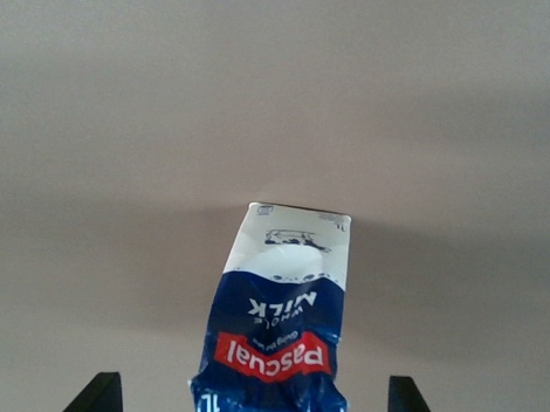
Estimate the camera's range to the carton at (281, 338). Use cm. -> 19.1
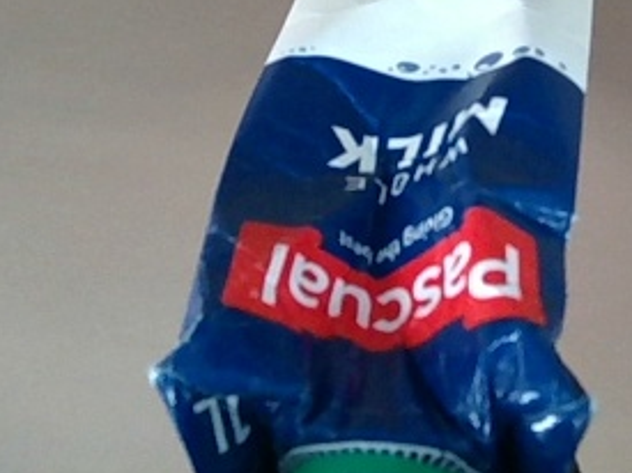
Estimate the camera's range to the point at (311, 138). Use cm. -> 15.6
